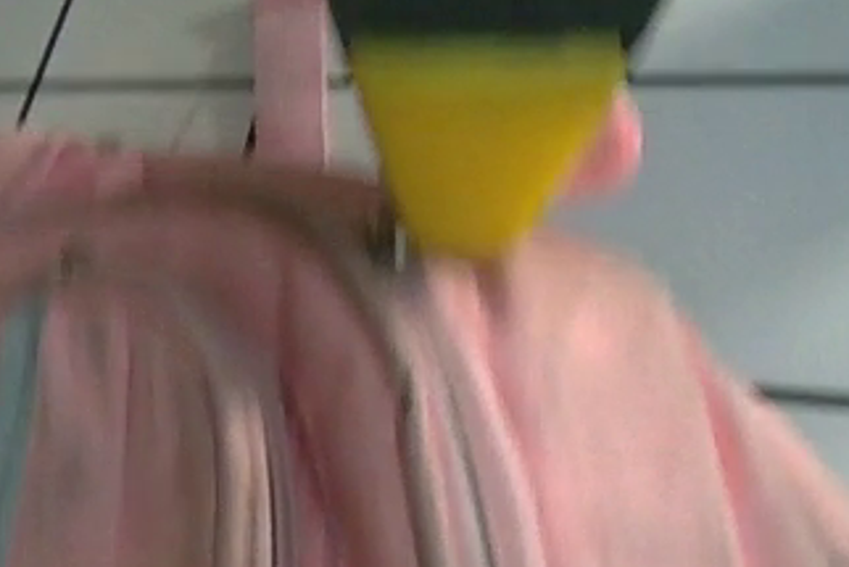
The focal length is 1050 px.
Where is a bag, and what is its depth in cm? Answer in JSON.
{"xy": [293, 515], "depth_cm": 15.6}
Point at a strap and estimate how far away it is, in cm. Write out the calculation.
Location: (293, 130)
Opposite edges: (254, 67), (325, 67)
Span in pixels = 325 - 254 = 71 px
True span ~ 2.6 cm
Depth = focal length * true span / span in pixels = 1050 * 2.6 / 71 = 38.5 cm
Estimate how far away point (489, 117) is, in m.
0.129
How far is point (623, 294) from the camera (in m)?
0.169
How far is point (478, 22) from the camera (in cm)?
12.3
